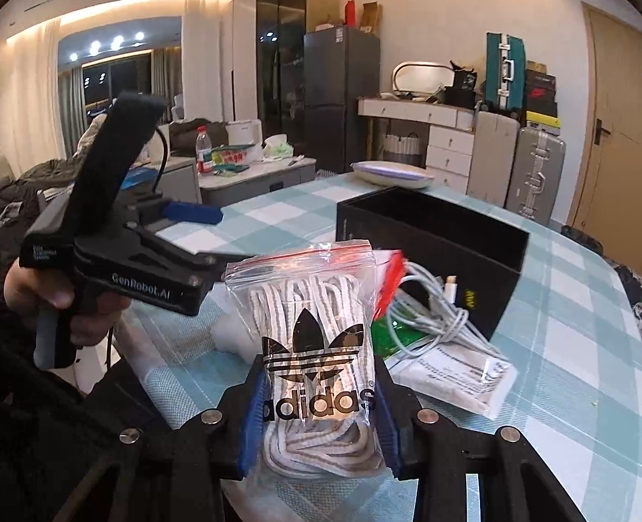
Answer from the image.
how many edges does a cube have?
A cube has 12 edges.
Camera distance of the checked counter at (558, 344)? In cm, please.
By my estimate, the checked counter at (558, 344) is 20.1 centimeters from the camera.
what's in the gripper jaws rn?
A clear zip bag with an adidas logo and white cord-like laces inside is between the jaws.
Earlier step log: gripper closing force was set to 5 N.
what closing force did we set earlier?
The closing force was set to 5 N.
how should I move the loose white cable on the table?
Grasp the coiled bundle together and lift slowly so it doesn't unravel or snag on the things next to it.
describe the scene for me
A gripper is working over a table covered with a blue-green and white checked cloth, with a clear bag, an open dark box and a white cable on it. A person's hand at left holds another black gripper device. Behind are a dark fridge, a white desk with drawers and a mirror, and several suitcases by a door.
